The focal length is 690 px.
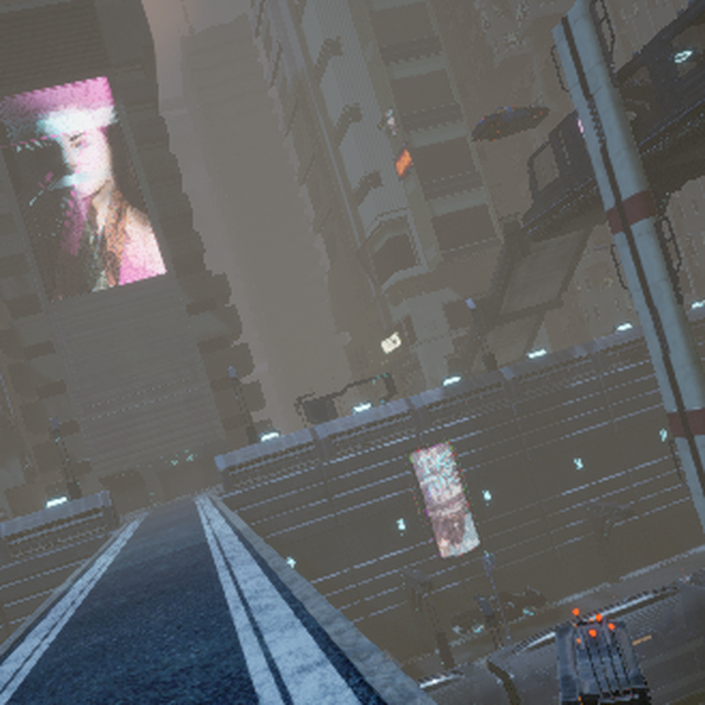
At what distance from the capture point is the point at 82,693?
685cm

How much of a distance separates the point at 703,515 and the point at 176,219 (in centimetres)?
4030

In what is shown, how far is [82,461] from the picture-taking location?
48.1 m

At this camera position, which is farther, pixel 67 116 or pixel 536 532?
pixel 67 116

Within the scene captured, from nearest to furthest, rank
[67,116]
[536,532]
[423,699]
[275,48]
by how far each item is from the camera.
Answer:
[423,699]
[536,532]
[67,116]
[275,48]

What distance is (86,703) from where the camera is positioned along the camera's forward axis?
6441 millimetres

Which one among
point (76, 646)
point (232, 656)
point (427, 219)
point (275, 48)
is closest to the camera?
point (232, 656)

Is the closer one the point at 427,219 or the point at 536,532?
the point at 536,532

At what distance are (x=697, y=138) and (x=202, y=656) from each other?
27.8 m

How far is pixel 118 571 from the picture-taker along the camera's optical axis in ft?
53.2

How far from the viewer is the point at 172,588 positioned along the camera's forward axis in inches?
458

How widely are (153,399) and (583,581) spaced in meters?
30.2

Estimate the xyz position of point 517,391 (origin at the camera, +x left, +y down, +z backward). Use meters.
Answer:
(-9.74, 2.55, -41.69)

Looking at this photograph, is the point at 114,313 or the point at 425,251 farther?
the point at 425,251

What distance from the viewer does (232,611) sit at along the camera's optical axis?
861 centimetres

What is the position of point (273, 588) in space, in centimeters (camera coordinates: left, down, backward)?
(115, 342, -946)

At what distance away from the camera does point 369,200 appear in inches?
2492

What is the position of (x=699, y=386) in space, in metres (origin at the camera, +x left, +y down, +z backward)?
(-13.83, 1.58, -28.51)

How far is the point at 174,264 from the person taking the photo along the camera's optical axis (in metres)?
52.1

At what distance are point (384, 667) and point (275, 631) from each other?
7.56 feet

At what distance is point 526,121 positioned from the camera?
137 ft

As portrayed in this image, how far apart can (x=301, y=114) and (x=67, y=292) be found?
30735 mm

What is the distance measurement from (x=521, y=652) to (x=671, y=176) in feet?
67.8
